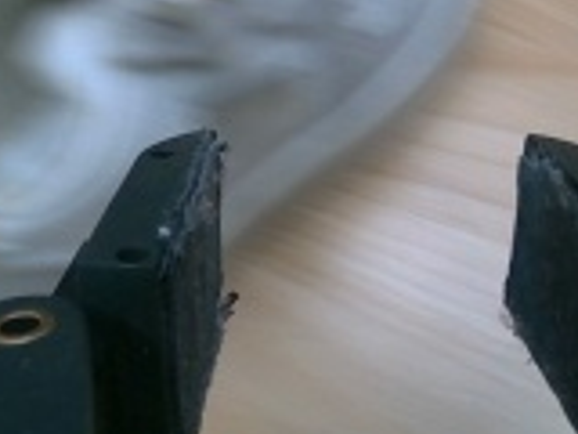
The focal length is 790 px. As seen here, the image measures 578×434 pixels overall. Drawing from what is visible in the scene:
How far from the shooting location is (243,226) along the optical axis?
0.577 feet

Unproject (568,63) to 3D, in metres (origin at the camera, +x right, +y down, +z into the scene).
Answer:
(0.069, -0.038, 0.190)

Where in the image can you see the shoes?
[9, 9]

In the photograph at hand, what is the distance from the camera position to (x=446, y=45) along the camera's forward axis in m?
0.183

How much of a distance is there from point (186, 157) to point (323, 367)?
0.252ft

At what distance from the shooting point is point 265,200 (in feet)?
0.568

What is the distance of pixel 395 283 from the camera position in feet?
0.550

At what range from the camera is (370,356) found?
6.33 inches

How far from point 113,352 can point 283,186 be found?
0.100 metres

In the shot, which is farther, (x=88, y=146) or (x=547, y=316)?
(x=88, y=146)

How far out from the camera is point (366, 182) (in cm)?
18.1

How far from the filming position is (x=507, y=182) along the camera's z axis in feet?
0.578

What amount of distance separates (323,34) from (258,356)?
6.7 centimetres

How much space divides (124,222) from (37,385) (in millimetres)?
22

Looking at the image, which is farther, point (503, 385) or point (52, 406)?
point (503, 385)

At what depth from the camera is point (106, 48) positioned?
0.454 ft

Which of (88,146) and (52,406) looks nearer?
(52,406)

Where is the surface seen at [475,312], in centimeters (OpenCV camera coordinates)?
(3.8, 1.9, 16.2)
